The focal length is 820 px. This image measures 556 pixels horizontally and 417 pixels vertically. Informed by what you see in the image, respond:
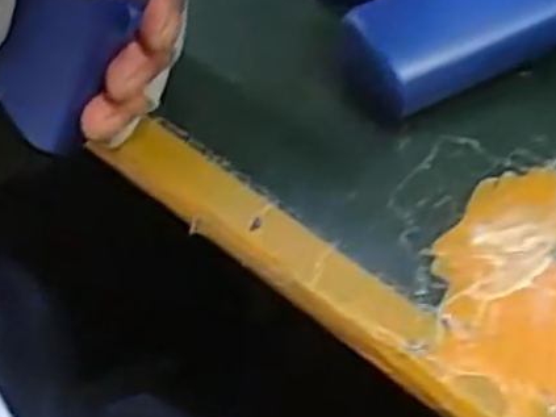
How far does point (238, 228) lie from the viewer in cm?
28.4

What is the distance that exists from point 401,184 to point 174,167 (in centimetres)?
8.1

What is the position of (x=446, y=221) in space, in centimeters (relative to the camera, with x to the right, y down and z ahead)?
(5.8, 0.5, 28.1)

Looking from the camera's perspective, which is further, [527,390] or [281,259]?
[281,259]

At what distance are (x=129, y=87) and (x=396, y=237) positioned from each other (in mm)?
102

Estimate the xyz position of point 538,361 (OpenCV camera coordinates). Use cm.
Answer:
(8.1, 4.7, 25.3)

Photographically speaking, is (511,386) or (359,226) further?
(359,226)

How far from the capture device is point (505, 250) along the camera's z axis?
0.273 m

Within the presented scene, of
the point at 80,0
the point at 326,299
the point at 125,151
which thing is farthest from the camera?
the point at 125,151

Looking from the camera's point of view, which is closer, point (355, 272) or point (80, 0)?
point (80, 0)

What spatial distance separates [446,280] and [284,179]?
0.069 meters

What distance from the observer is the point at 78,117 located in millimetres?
281

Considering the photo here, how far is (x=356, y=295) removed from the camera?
270 mm

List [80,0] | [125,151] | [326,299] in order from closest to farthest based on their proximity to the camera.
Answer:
[80,0] < [326,299] < [125,151]

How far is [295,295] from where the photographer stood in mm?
277

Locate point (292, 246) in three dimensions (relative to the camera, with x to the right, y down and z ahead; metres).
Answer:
(0.005, 0.013, 0.281)

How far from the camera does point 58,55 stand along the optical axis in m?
0.266

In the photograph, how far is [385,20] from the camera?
11.80 inches

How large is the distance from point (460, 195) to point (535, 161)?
31 mm

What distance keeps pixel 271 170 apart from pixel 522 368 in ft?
0.366

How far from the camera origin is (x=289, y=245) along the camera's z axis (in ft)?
0.922

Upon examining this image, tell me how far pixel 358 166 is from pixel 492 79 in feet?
0.194

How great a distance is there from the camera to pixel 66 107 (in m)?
0.281
